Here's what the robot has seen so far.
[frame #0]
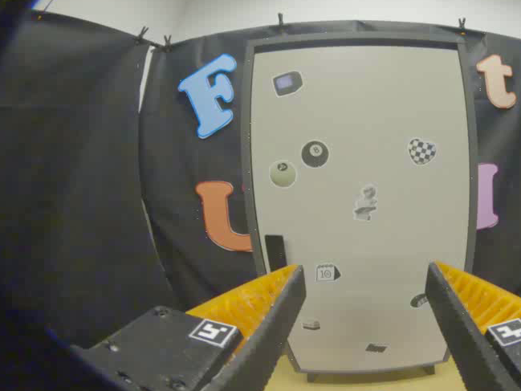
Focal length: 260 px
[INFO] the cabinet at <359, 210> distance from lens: 0.378 m
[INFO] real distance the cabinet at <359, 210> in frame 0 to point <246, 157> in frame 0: 0.204 m
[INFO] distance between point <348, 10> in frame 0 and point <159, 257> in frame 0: 1.423 m
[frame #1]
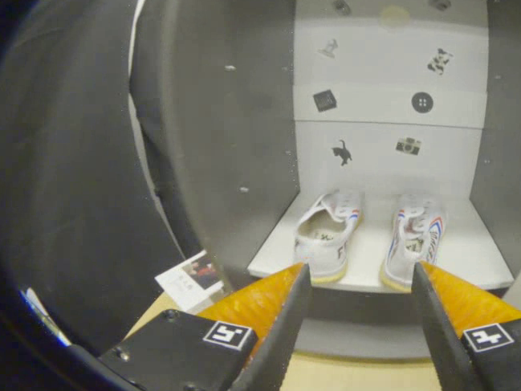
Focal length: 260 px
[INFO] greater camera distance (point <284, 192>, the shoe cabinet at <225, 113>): Point <284, 192>
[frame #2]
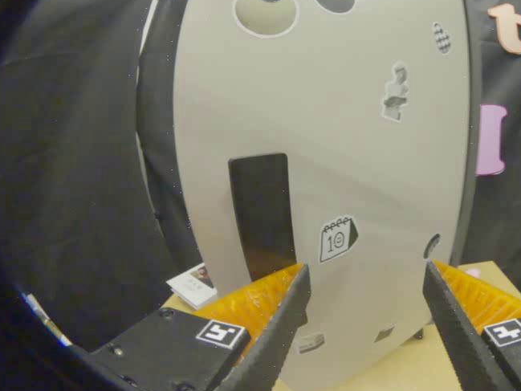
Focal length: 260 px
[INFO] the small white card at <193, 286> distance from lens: 0.721 m
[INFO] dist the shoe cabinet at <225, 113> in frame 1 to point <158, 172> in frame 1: 0.807 m
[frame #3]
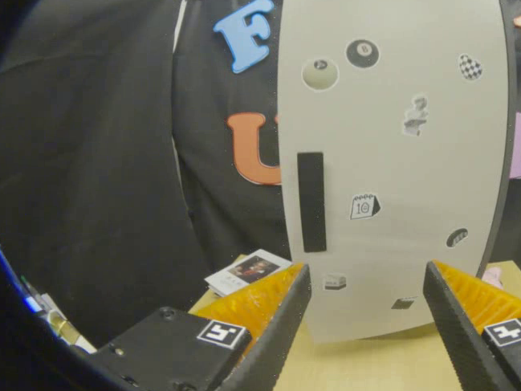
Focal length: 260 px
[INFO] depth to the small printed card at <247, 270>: 0.821 m
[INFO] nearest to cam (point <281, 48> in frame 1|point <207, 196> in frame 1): Point <207, 196> in frame 1
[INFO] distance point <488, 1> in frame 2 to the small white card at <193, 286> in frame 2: 1.575 m
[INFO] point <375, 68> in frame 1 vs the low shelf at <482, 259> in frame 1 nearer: The low shelf at <482, 259> in frame 1
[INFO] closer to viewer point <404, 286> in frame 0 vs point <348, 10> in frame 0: Point <404, 286> in frame 0
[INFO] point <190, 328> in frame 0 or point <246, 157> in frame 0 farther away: Point <246, 157> in frame 0
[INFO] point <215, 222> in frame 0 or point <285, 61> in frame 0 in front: Point <285, 61> in frame 0
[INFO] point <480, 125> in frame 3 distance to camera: 0.257 m
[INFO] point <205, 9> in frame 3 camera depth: 0.945 m
